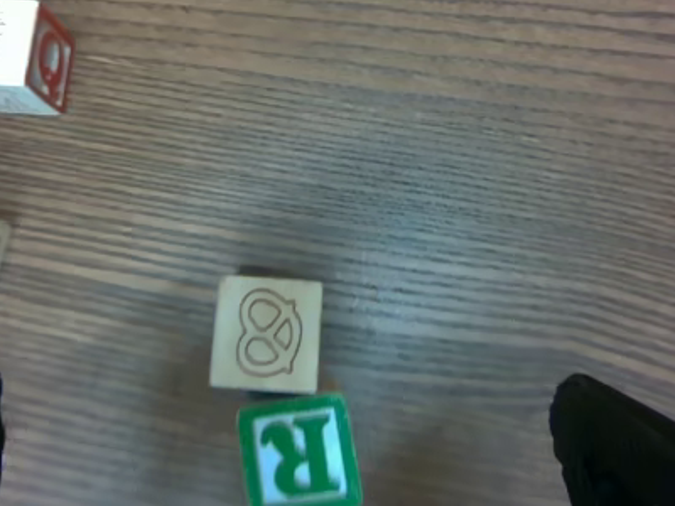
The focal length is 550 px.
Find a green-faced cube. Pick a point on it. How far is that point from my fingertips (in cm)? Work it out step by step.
Where the fingertips would meet: at (291, 401), depth ~ 9.5 cm
Green-faced cube: at (299, 456), depth ~ 14.2 cm
Ahead = object depth - fingertip depth = 14.2 - 9.5 = 4.7 cm
Right of the fingertips ~ 0.2 cm
Down from the fingertips ~ 3.2 cm
Distance = sqrt(ahead**2 + right**2 + down**2) = sqrt(4.7**2 + 0.2**2 + 3.2**2) = 5.7 cm
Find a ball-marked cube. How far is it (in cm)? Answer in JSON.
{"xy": [2, 56], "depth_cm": 16.7}
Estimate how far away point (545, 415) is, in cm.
17.3
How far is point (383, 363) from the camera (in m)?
0.18
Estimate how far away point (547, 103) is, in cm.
19.3
